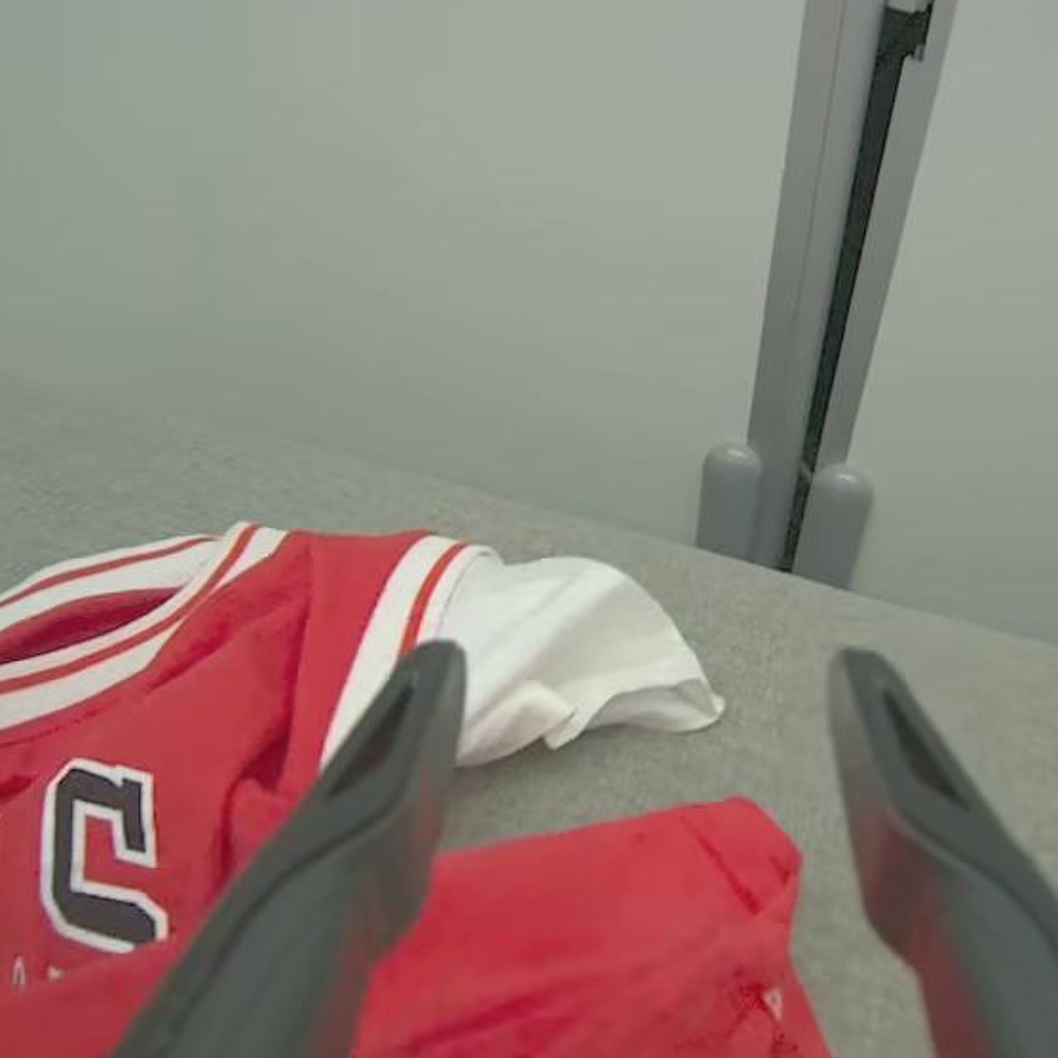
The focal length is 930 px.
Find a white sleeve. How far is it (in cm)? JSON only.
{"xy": [582, 660], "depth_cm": 23.2}
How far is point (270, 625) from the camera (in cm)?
22.4
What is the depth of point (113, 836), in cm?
18.0
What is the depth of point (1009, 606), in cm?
60.3
